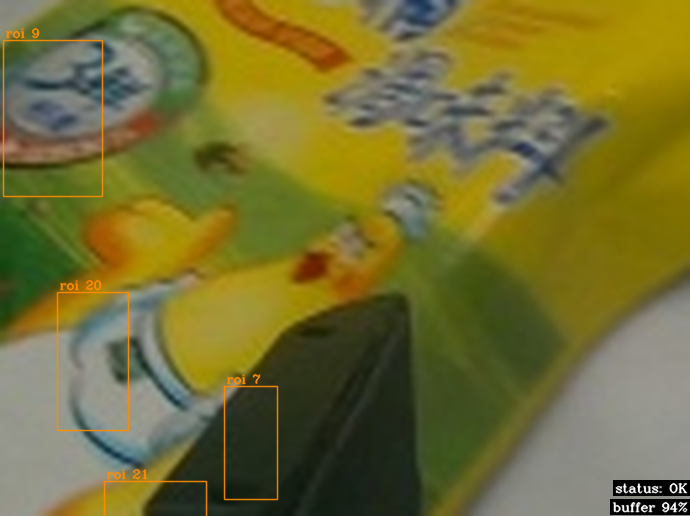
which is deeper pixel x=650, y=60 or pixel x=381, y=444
pixel x=650, y=60
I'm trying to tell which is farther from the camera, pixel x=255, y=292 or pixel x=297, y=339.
pixel x=255, y=292
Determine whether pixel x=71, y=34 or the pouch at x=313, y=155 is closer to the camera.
the pouch at x=313, y=155
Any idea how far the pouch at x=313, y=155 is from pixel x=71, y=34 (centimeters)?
6 centimeters
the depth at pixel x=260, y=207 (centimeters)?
18 centimeters
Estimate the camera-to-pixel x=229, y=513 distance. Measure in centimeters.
7 centimeters
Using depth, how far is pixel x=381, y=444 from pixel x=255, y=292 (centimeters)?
8 centimeters
